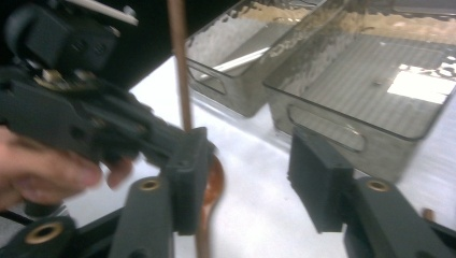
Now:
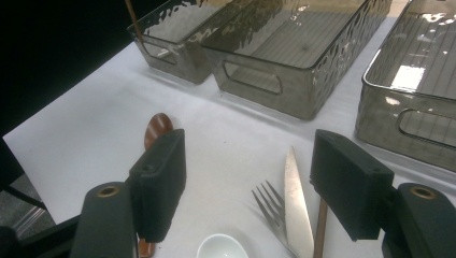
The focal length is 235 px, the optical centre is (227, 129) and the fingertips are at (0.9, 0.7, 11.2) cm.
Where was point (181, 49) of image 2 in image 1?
[236, 83]
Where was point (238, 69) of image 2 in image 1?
[307, 115]
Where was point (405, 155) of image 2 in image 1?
out of view
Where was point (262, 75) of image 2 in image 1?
[339, 128]
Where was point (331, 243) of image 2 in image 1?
out of view
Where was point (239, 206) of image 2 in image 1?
out of view
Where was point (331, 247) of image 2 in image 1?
out of view
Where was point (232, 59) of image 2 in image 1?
[302, 106]
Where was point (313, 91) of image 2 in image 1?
[406, 157]
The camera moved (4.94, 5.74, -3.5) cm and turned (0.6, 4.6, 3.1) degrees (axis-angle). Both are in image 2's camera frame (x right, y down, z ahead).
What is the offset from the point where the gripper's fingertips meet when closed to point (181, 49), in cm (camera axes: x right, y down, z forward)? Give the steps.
In image 1: (236, 83)
Lens distortion: small
Without the rotation = (236, 83) rotated by (-0.6, -4.6, -3.1) degrees = (215, 86)
Parallax in y = 86 − 49 = 37 px
Pixels from centre = 86 − 129 = -43 px
Depth = (focal length × move down − pixels from centre × move ahead) ÷ parallax = (235 × 5.74 − (-43) × (-3.5)) ÷ 37 = (1348.9 − 150.5) ÷ 37 = 1198.4 ÷ 37 = 32.4 cm
Right of the camera ≈ -6.5 cm
Down from the camera ≈ -11.0 cm
From the fingertips = (right, down, depth) − fingertips = (-6.5, -11.0, 32.4) − (0.9, 0.7, 11.2) = (-7.4, -11.7, 21.2) cm
Between the fingers? no
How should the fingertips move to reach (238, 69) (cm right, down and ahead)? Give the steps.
In image 1: (307, 115)
Lens distortion: small
Without the rotation = (307, 115) rotated by (-0.6, -4.6, -3.1) degrees = (286, 114)
Parallax in x = 286 − 238 = 48 px
Pixels from centre = 286 − 227 = 59 px
Depth = (focal length × move right − pixels from centre × move ahead) ÷ parallax = (235 × 4.94 − 59 × (-3.5)) ÷ 48 = (1160.9 − (-206.5)) ÷ 48 = 1367.4 ÷ 48 = 28.5 cm
Right of the camera = (x − centre x) × depth ÷ focal length = (238 − 227) × 28.5 ÷ 235 = 1.3 cm
Down from the camera = (y − centre y) × depth ÷ focal length = (69 − 129) × 28.5 ÷ 235 = -7.3 cm
From the fingertips = (right, down, depth) − fingertips = (1.3, -7.3, 28.5) − (0.9, 0.7, 11.2) = (0.4, -8.0, 17.3) cm
Between the fingers? no
